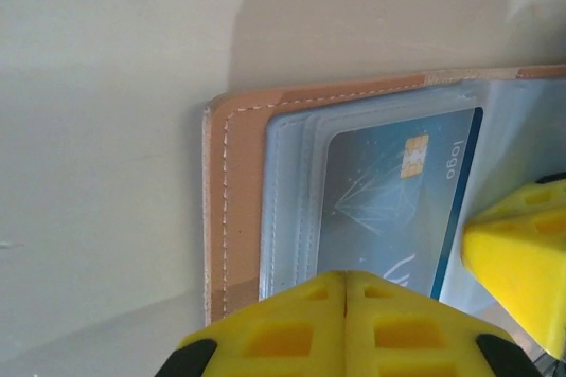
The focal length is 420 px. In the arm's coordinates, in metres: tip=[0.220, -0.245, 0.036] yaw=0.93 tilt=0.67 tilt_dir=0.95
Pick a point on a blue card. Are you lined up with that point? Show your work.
Blue card: at (392, 192)
Spot straight below the gripper: (323, 270)
Error right in the picture: about 0.022 m
Error up in the picture: about 0.013 m
Picture right, in the arm's axes = (cos(yaw), sin(yaw)) = (cos(0.93), sin(0.93)) = (0.598, 0.802)
Picture up, in the arm's axes = (-sin(yaw), cos(yaw)) = (-0.802, 0.598)
Move = error right * picture right + error up * picture up = 0.022 * (0.598, 0.802) + 0.013 * (-0.802, 0.598) = (0.003, 0.025) m
Goal = tip + move = (0.220, -0.245) + (0.003, 0.025) = (0.223, -0.220) m
Distance to move = sqrt(0.003^2 + 0.025^2) = 0.025 m
Lined up (within 0.02 m)? 0.025 >= 0.02, so no
